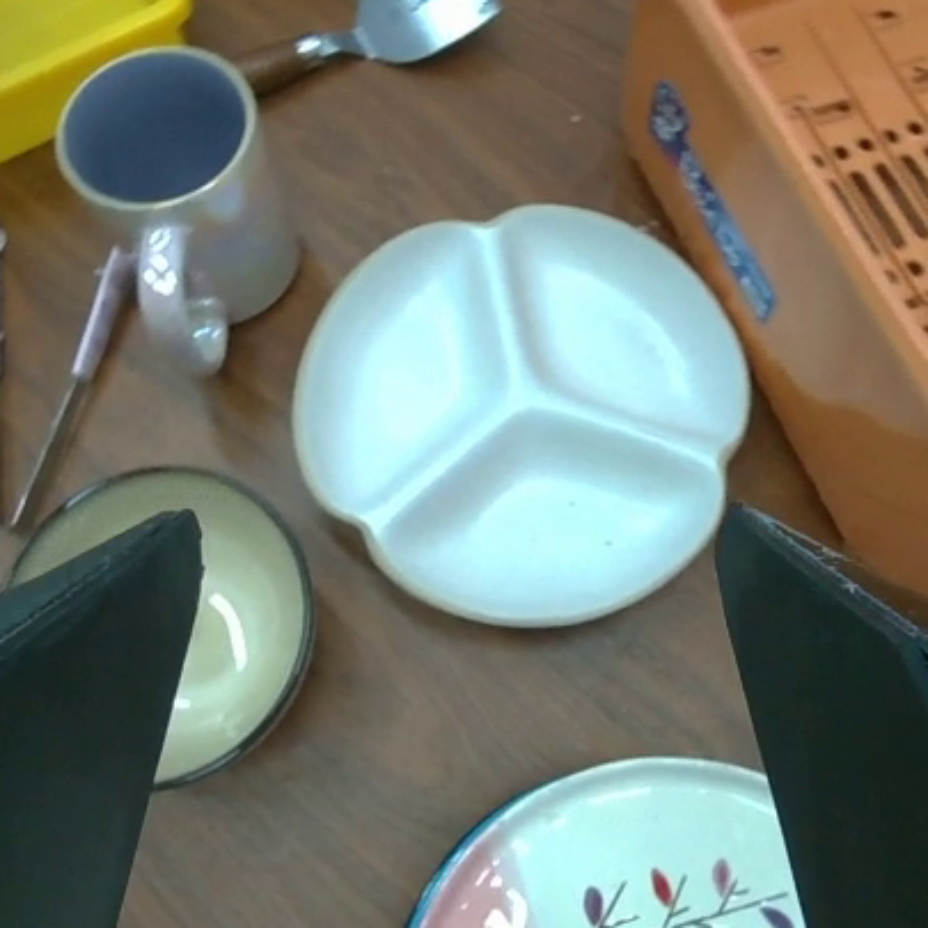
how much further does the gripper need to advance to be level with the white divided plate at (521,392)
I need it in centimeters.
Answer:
About 20.0 cm along the axis.
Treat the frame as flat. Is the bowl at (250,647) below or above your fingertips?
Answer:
In the frame, the bowl at (250,647) is below the fingertips.
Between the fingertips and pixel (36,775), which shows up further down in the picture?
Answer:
Pixel (36,775) is further down in the picture.
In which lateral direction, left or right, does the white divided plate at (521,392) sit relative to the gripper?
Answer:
It's right for the white divided plate at (521,392).
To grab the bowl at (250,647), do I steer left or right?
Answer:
left
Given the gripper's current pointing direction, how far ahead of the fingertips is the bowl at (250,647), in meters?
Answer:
Around 0.099 m forward.
